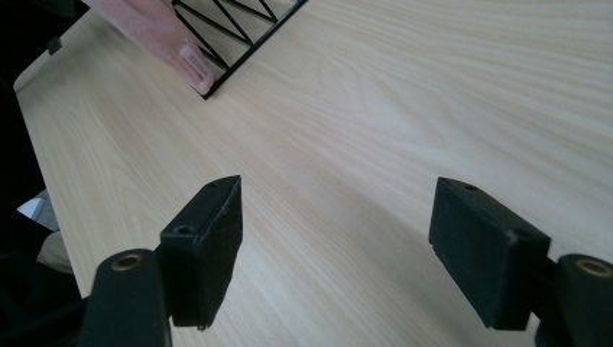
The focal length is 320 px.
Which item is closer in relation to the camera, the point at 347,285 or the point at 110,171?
the point at 347,285

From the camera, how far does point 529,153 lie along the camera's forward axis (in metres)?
0.157

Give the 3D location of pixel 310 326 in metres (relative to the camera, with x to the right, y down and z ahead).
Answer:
(0.002, 0.079, 0.163)

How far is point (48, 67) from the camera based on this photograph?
1.490 feet

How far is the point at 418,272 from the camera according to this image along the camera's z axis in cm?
15.4

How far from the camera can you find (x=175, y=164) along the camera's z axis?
0.844 ft

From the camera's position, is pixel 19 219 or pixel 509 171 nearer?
pixel 509 171

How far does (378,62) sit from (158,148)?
196 millimetres

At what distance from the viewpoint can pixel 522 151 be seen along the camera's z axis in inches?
6.28

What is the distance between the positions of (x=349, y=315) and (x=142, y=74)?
32.6 centimetres

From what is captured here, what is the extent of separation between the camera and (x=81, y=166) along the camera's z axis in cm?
30.9

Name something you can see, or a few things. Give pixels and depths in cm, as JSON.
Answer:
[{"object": "small label", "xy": [197, 64], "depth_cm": 25.3}]

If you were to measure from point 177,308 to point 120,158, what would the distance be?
0.265 m

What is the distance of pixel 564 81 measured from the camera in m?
0.166

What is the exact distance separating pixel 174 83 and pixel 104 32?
0.218m

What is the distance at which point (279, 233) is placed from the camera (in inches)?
7.59

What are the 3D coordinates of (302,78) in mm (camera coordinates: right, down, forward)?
(-2, -73, 243)

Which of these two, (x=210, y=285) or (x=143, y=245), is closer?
(x=210, y=285)
